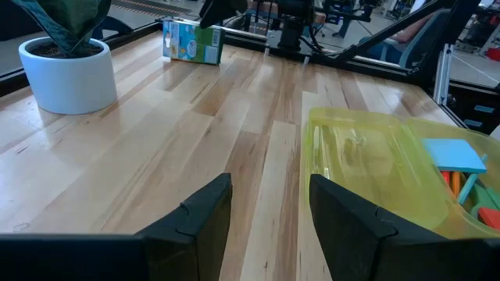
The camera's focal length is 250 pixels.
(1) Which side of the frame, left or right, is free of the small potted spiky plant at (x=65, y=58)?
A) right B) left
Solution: A) right
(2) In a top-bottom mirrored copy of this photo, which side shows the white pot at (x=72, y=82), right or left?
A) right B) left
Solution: B) left
